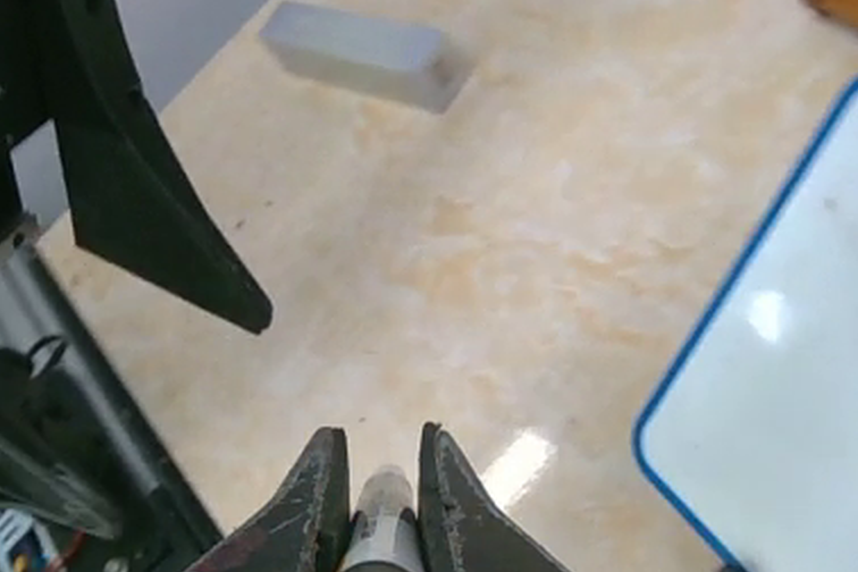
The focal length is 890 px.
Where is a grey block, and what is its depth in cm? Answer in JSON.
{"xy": [357, 51], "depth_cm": 63.2}
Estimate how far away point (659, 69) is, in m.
0.561
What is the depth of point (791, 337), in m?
0.370
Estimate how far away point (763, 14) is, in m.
0.544
